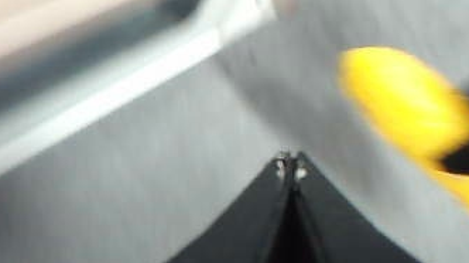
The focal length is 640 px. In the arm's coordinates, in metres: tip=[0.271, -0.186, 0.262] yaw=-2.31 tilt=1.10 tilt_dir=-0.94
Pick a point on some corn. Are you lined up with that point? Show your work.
Corn: pixel (408, 99)
Where the gripper would land if lowered vertically: below the image
Gap right in the image ≈ 0.099 m
Gap up in the image ≈ 0.117 m
Image right, in the arm's axes = (cos(yaw), sin(yaw)) = (cos(-2.31), sin(-2.31)) = (-0.674, -0.739)
Image up, in the arm's axes = (-sin(yaw), cos(yaw)) = (0.739, -0.674)
Move = gap right × image right + gap up × image up = 0.099 × (-0.674, -0.739) + 0.117 × (0.739, -0.674) = (0.020, -0.152) m
Goal = tip + move = (0.271, -0.186) + (0.020, -0.152) = (0.291, -0.338) m
Distance to move = √(0.020² + (-0.152)²) = 0.153 m
Lined up (within 0.02 m)? 0.153 ≥ 0.02, so no
